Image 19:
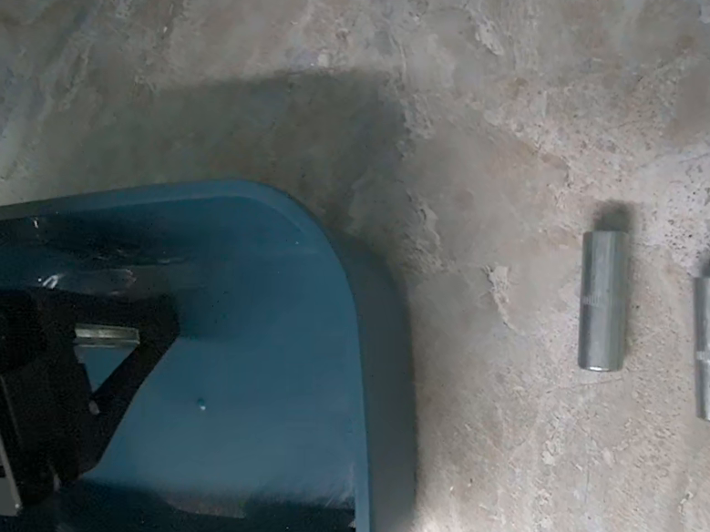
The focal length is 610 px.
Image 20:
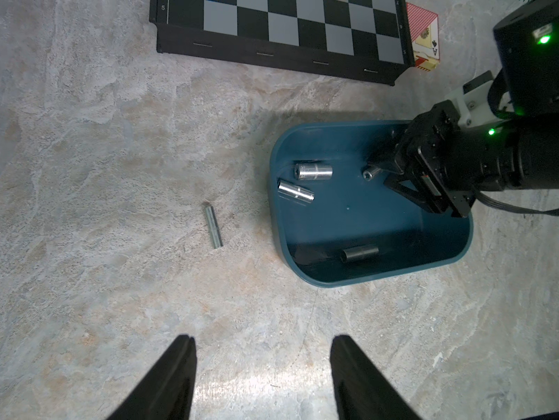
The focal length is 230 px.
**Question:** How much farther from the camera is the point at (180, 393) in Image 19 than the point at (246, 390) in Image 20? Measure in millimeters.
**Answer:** 52 millimetres.

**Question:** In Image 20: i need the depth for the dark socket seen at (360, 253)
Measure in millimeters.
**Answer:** 304 millimetres.

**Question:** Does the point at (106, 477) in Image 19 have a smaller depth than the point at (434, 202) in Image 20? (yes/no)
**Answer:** No.

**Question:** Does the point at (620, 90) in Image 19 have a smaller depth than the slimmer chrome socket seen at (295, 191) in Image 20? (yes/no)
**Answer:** Yes.

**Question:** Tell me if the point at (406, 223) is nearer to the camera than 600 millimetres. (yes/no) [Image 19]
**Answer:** Yes.

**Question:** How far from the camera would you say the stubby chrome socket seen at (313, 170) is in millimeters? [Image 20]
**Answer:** 304 millimetres.

